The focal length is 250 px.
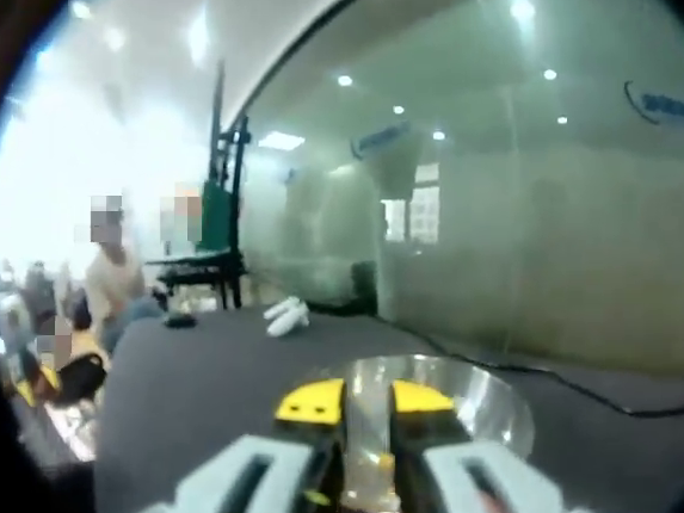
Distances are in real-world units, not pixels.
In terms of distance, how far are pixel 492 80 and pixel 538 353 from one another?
619 mm

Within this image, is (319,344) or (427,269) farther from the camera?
(427,269)

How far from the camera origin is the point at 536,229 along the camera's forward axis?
37.7 cm

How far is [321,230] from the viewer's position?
3.217ft

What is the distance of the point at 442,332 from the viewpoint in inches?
22.45

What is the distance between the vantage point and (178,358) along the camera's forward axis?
38.4 centimetres

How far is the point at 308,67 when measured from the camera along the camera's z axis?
3.489ft

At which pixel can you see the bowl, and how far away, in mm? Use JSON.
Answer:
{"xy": [500, 410], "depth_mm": 153}

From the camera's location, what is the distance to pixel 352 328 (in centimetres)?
60.8

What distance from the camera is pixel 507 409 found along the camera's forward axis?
0.484 feet

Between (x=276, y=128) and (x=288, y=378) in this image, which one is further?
(x=276, y=128)

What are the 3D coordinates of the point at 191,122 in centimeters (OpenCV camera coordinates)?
(-178.0, -155.4, 222.3)

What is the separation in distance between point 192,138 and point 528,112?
3105 millimetres

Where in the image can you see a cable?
[593,395]

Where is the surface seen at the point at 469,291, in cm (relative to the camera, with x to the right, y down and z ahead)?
(28.6, 7.8, 51.0)

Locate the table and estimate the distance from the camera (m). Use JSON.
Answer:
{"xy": [232, 383], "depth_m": 0.333}

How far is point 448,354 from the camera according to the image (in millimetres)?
437

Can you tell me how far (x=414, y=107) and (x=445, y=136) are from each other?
14.4cm

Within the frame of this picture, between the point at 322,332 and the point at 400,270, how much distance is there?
10.60 inches

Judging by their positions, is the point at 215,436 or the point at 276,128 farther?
the point at 276,128
